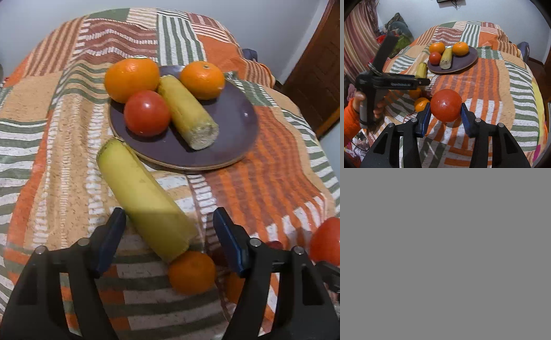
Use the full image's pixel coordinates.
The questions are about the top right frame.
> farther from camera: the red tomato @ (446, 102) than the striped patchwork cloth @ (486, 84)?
Nope.
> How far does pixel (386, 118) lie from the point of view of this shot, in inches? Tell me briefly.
The distance between the lens and pixel (386, 118) is 5.4in.
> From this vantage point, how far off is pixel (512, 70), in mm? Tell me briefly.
The estimated depth of pixel (512, 70) from the camera is 178mm.
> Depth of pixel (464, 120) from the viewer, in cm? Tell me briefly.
The range from the camera to pixel (464, 120) is 8.8cm.
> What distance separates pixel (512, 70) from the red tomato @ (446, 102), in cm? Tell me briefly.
The direct distance between pixel (512, 70) and the red tomato @ (446, 102) works out to 23.1cm.
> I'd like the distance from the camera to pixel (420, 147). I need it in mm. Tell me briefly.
Pixel (420, 147) appears at a camera distance of 97mm.
